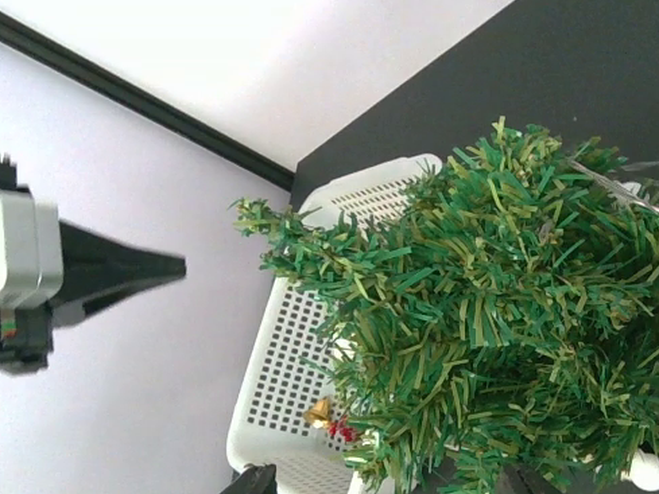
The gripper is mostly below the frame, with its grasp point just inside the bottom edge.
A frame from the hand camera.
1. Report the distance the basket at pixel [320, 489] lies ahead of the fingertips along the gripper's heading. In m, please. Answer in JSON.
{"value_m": 0.312}
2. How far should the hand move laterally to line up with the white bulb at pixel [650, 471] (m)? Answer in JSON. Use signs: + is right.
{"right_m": 0.111}
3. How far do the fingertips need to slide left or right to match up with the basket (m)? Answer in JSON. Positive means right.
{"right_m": -0.060}
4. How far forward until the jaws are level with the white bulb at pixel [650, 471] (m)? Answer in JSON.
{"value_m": 0.097}
